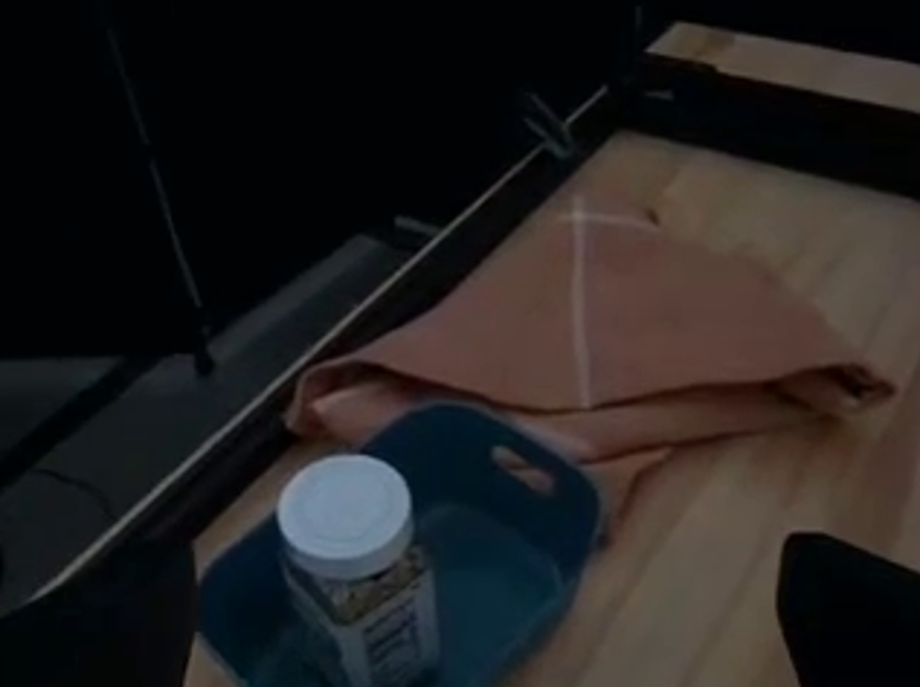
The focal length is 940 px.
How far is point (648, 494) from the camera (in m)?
0.45
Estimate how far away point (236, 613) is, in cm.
37.2
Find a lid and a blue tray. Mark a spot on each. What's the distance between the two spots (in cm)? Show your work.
Lid: pixel (341, 514), depth ≈ 31.2 cm
Blue tray: pixel (503, 529), depth ≈ 42.8 cm
Gap across the image ≈ 6.8 cm
Depth gap = 42.8 - 31.2 = 11.6 cm
Total distance = √(gap across the image² + depth gap²) = √(6.8² + 11.6²) = 13.4 cm
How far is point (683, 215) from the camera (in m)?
0.61
